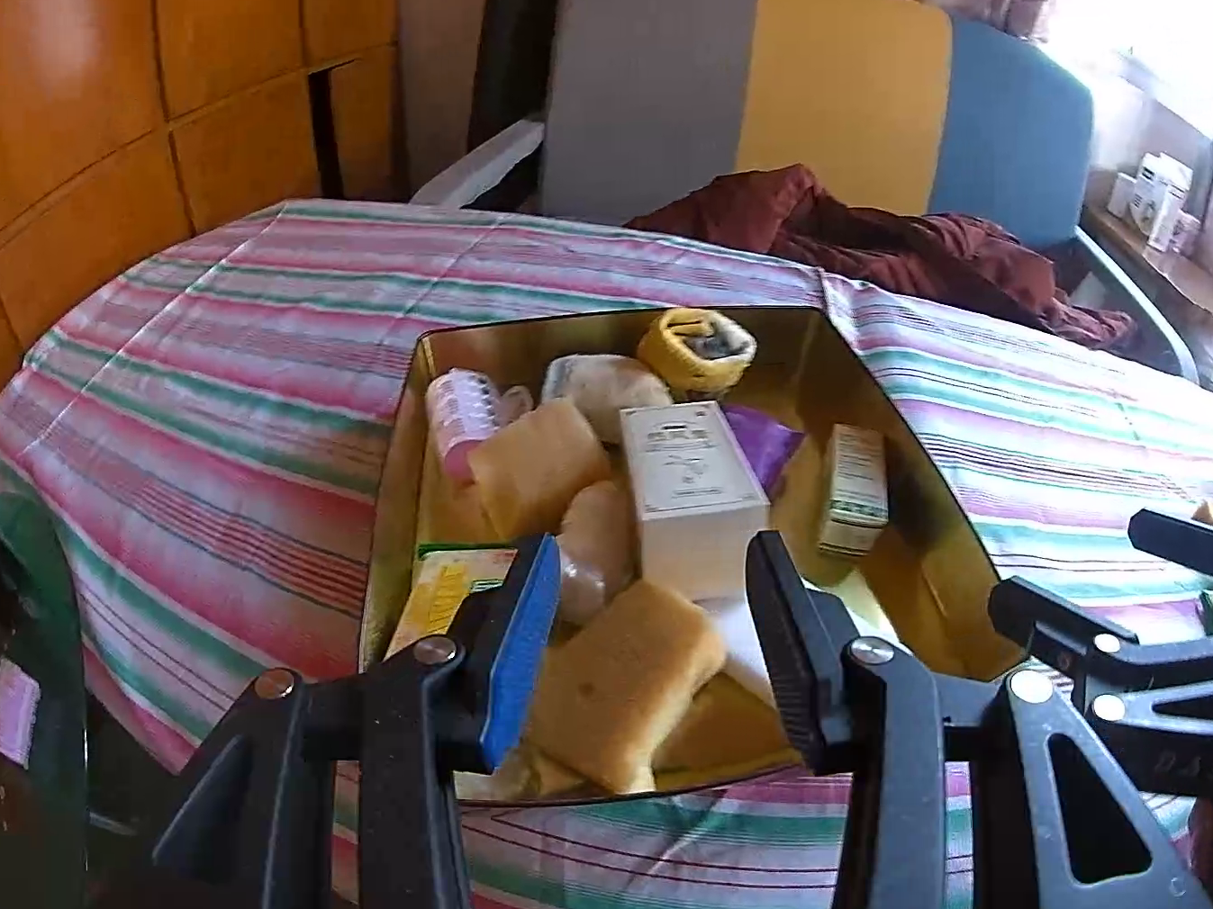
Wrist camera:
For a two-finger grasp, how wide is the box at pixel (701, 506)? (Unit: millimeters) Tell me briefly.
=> Something like 52 mm.
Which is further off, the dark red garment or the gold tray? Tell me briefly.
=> the dark red garment
